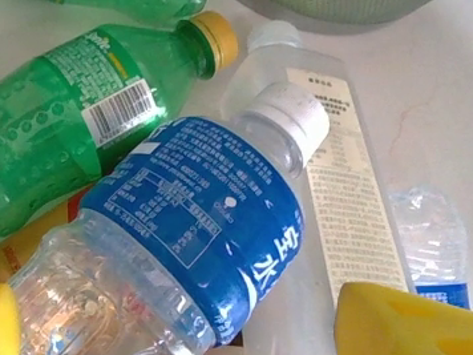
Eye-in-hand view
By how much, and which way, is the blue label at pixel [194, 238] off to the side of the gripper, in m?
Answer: Looks like 0.005 m to the right.
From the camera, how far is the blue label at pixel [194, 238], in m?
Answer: Around 0.145 m.
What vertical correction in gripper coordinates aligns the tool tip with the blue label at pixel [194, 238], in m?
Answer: The gripper should go 0.021 m down.
